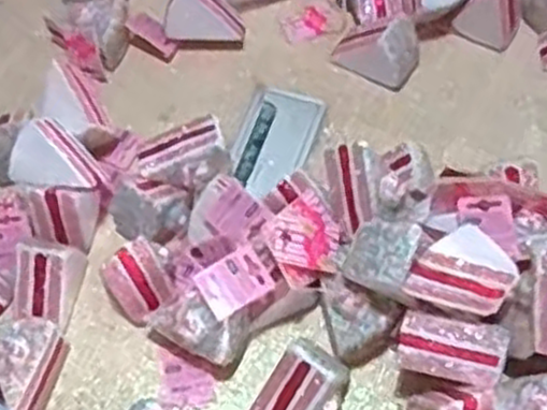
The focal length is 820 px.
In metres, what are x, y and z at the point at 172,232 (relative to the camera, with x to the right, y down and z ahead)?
(-0.098, 0.027, 0.791)

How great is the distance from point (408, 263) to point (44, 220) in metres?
0.350

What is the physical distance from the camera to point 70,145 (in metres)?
0.795

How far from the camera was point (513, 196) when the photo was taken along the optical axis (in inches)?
29.42

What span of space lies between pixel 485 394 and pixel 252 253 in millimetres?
232

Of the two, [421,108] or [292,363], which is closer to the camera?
[292,363]

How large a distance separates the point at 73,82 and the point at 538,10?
0.516m

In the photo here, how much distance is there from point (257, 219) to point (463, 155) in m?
0.258

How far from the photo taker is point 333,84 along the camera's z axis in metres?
0.914

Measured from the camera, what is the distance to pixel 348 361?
747 mm

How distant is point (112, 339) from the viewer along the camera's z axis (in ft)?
2.543

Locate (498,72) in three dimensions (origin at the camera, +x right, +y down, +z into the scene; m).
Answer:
(0.250, -0.148, 0.922)

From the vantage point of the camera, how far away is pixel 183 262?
79.4cm

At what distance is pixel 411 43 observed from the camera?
0.885 metres

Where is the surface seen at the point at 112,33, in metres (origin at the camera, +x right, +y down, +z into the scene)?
(-0.176, -0.187, 0.893)

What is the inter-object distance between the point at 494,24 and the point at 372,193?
0.980 ft

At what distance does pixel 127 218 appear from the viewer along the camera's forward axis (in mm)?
798

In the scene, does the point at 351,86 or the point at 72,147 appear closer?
the point at 72,147

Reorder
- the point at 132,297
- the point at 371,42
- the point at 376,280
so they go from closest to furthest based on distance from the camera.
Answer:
the point at 376,280
the point at 132,297
the point at 371,42

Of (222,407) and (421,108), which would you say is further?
(421,108)

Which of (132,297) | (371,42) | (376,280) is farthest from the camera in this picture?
(371,42)

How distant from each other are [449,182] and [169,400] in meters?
0.324

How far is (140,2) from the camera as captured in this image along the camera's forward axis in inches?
38.60
